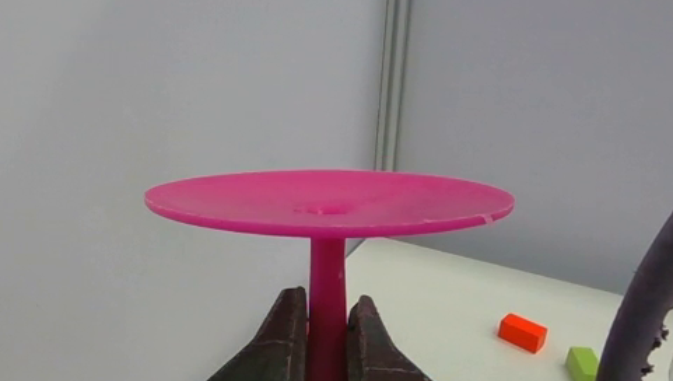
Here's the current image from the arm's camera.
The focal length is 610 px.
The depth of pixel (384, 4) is 90.5 cm.
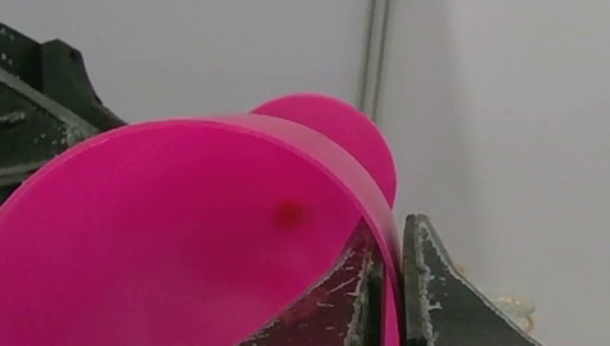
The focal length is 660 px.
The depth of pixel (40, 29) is 72.8 cm.
